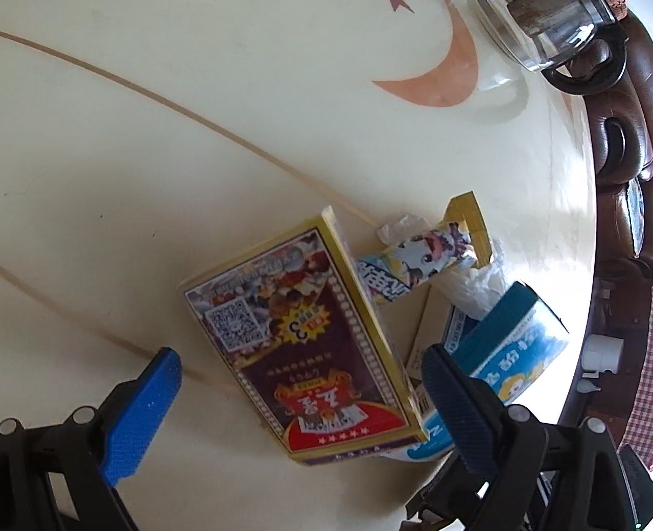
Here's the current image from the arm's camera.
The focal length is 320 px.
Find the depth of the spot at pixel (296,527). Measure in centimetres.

About 13.8 centimetres.

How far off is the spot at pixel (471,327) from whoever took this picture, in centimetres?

About 15.3 centimetres.

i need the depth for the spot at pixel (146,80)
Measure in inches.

About 4.1 inches.

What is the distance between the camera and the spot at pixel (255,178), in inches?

About 5.1 inches.

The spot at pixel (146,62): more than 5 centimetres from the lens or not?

Yes.

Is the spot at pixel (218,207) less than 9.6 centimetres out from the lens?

No.

